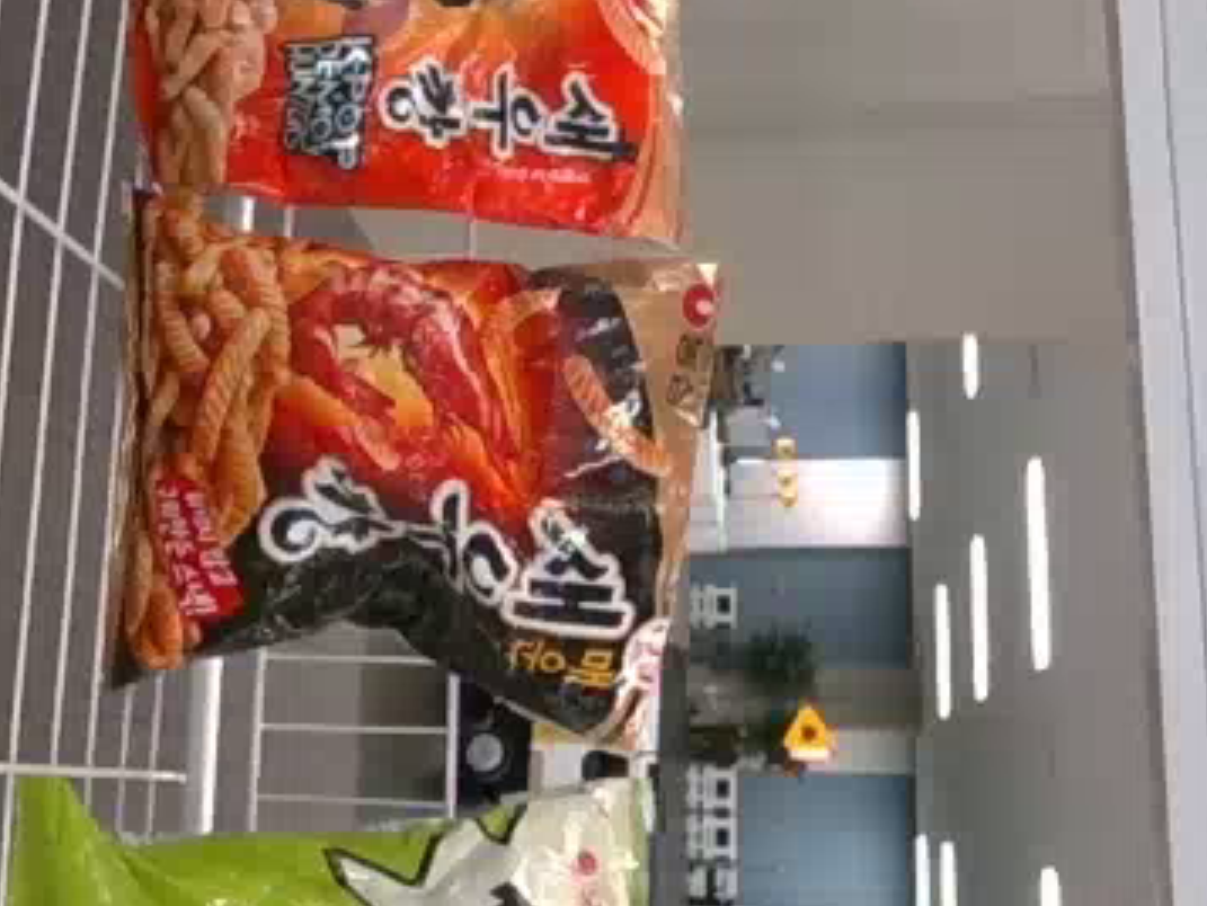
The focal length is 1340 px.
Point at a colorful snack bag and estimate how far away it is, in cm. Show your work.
Location: (441, 451)
Edge pixels: (129, 437), (689, 505)
Span in the image = √((689 − 129)² + (505 − 437)²) = 564 px
Physical span ≈ 18.8 cm
Distance from the camera = focal length × physical span / span in the image = 1340 × 18.8 / 564 = 44.7 cm
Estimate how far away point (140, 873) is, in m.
0.392
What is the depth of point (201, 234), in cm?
44.1
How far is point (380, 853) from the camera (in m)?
0.445
